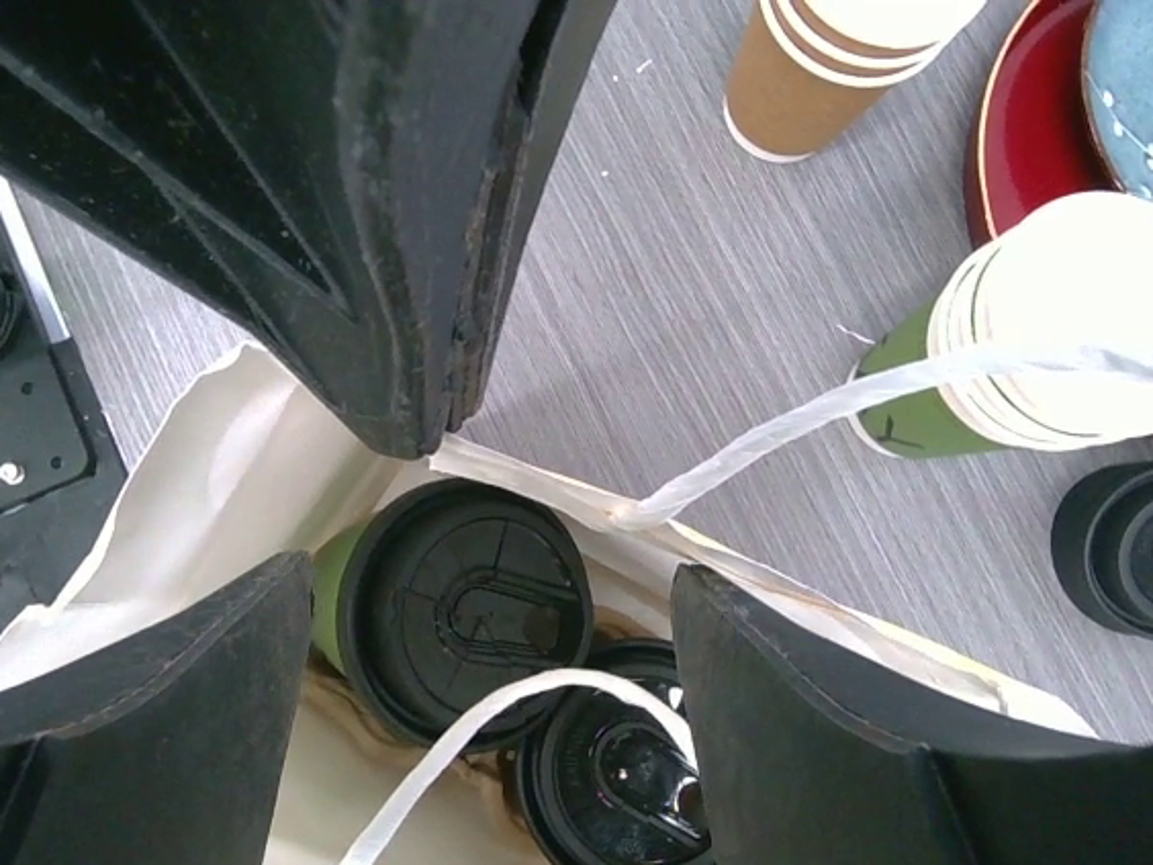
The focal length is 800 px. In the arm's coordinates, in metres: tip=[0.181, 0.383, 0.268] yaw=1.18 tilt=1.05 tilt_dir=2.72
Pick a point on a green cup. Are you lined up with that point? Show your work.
Green cup: at (914, 428)
Going straight down, the gripper lands at: (474, 602)
Offset right in the picture: about 0.199 m
Offset up in the picture: about 0.082 m
Picture right, in the arm's axes = (cos(yaw), sin(yaw)) = (cos(1.18), sin(1.18)) = (0.381, 0.925)
Picture up, in the arm's axes = (-sin(yaw), cos(yaw)) = (-0.925, 0.381)
Move = offset right * picture right + offset up * picture up = 0.199 * (0.381, 0.925) + 0.082 * (-0.925, 0.381) = (0.000, 0.215) m
New position = tip + move = (0.181, 0.383) + (0.000, 0.215) = (0.181, 0.598) m
Length of the move = sqrt(0.000^2 + 0.215^2) = 0.215 m
Lined up (within 0.02 m)? 0.215 >= 0.02, so no
